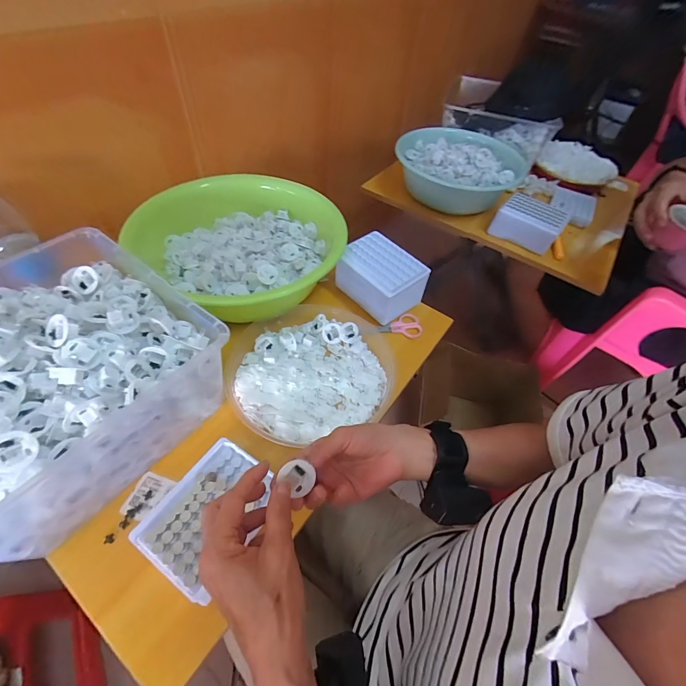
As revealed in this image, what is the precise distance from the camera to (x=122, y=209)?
0.657m

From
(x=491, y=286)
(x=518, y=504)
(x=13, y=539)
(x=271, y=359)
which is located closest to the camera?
(x=518, y=504)

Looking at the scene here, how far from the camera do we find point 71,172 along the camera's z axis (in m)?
0.534

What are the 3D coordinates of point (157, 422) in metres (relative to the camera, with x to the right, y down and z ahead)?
(-0.200, 0.086, 0.369)

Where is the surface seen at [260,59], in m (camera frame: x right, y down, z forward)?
(-0.175, -0.604, 0.728)

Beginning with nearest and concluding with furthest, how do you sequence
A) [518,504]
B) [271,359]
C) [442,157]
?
[518,504] < [271,359] < [442,157]

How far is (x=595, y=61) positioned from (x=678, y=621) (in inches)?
65.94

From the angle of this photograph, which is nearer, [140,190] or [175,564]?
[175,564]

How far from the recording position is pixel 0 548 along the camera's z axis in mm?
297

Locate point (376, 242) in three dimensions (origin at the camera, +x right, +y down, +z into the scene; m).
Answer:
(0.058, -0.173, 0.589)

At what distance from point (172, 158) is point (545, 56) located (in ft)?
3.859

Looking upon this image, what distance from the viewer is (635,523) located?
15.1 cm

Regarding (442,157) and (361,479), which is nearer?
(361,479)

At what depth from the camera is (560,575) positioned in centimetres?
19.0

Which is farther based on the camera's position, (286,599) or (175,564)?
(175,564)

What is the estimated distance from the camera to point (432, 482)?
34.1 cm

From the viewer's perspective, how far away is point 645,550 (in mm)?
144

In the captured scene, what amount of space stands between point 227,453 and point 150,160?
59.2cm

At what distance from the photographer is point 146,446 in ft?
1.253

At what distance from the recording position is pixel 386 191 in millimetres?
846

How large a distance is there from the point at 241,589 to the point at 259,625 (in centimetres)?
2.2

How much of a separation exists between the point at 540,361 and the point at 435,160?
0.606 m

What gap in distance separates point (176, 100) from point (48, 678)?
1105mm
